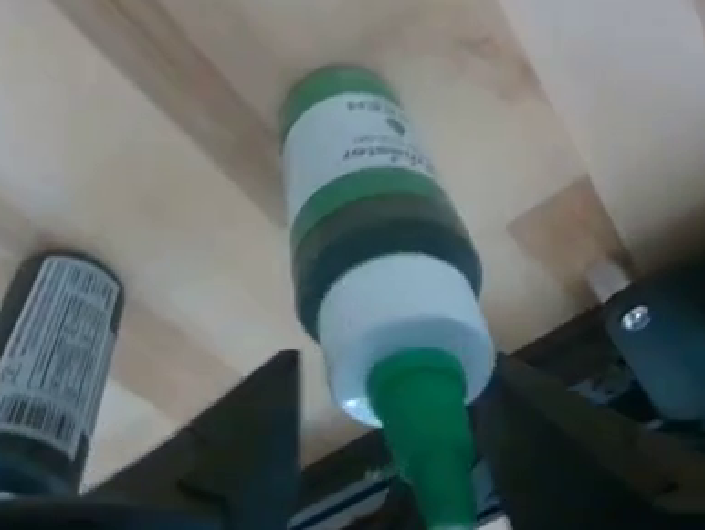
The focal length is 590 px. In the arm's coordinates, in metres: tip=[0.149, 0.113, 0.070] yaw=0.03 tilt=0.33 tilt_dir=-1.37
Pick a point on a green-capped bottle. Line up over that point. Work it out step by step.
Green-capped bottle: pixel (377, 267)
Spot straight below the gripper: (353, 153)
Gap right in the picture ~ -0.003 m
Gap up in the picture ~ 0.024 m, after correcting for the viewing angle (in raw pixels, the point is below the landing spot)
Picture right, in the arm's axes = (cos(yaw), sin(yaw)) = (cos(0.03), sin(0.03)) = (1.000, 0.030)
Picture up, in the arm's axes = (-sin(yaw), cos(yaw)) = (-0.030, 1.000)
Move = gap right * picture right + gap up * picture up = -0.003 * (1.000, 0.030) + 0.024 * (-0.030, 1.000) = (-0.004, 0.024) m
Goal = tip + move = (0.149, 0.113) + (-0.004, 0.024) = (0.145, 0.137) m
Length of the move = sqrt((-0.004)**2 + 0.024**2) = 0.024 m
Lined up before moving (within 0.02 m)? 0.024 >= 0.02, so no
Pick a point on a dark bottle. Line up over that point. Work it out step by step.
Dark bottle: pixel (22, 377)
Spot straight below the gripper: (353, 153)
Gap right in the picture ~ -0.084 m
Gap up in the picture ~ -0.026 m
Picture right, in the arm's axes = (cos(yaw), sin(yaw)) = (cos(0.03), sin(0.03)) = (1.000, 0.030)
Picture up, in the arm's axes = (-sin(yaw), cos(yaw)) = (-0.030, 1.000)
Move = gap right * picture right + gap up * picture up = -0.084 * (1.000, 0.030) + (-0.026) * (-0.030, 1.000) = (-0.083, -0.029) m
Goal = tip + move = (0.149, 0.113) + (-0.083, -0.029) = (0.066, 0.084) m
Length of the move = sqrt((-0.083)**2 + (-0.029)**2) = 0.088 m
Lined up before moving (within 0.02 m)? 0.088 >= 0.02, so no
